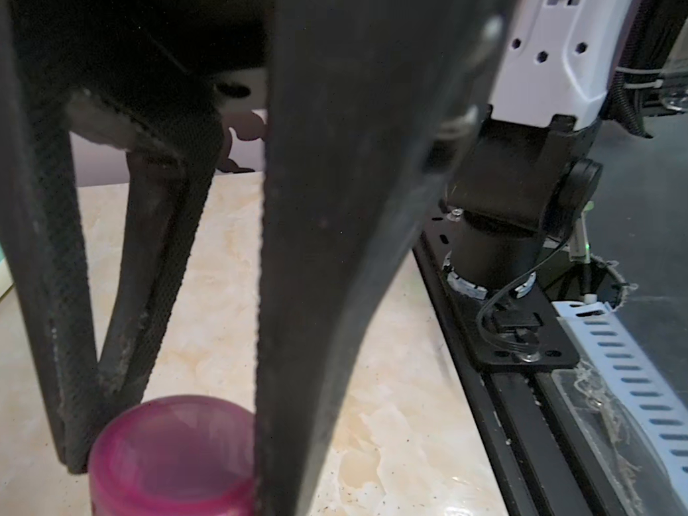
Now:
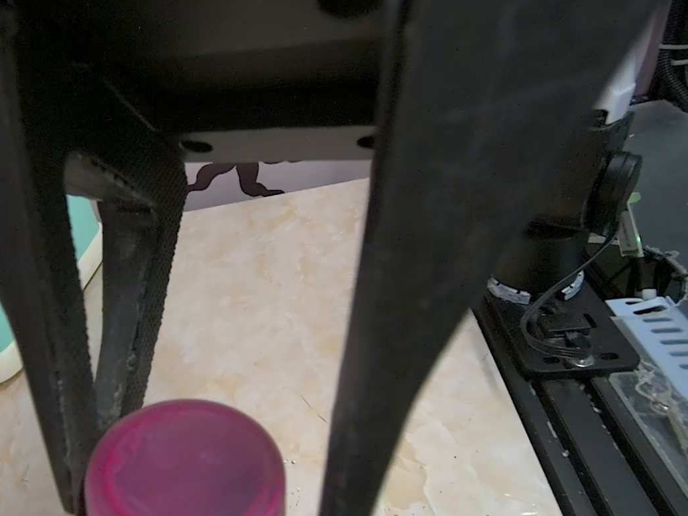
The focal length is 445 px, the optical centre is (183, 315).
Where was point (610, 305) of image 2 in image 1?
[556, 306]
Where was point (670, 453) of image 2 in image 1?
[600, 446]
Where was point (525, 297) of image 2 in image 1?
[481, 292]
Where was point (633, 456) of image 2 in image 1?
[568, 446]
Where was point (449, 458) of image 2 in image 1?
[402, 441]
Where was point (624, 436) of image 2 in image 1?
[560, 428]
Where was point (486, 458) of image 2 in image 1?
[437, 443]
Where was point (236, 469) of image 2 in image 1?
moved
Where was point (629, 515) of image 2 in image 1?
[560, 501]
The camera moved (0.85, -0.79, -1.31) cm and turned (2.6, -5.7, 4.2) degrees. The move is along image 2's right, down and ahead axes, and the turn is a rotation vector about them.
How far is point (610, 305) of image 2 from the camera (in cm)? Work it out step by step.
Same point in image 1: (556, 306)
Lens distortion: small
With the camera's turn undone = (556, 306) rotated by (-2.6, 5.7, -4.2) degrees = (637, 295)
Shift in x = 637 − 610 = 27 px
Pixels from centre = 637 − 183 = 454 px
Depth = (focal length × move right − pixels from centre × move ahead) ÷ shift = (445 × 0.85 − 454 × (-1.31)) ÷ 27 = (378.25 − (-594.74)) ÷ 27 = 972.99 ÷ 27 = 36.0 cm
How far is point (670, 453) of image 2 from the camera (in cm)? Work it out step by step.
Same point in image 1: (600, 446)
Lens distortion: small, but non-square pixels can throw off triangulation
Depth by eye ≈ 27.6 cm
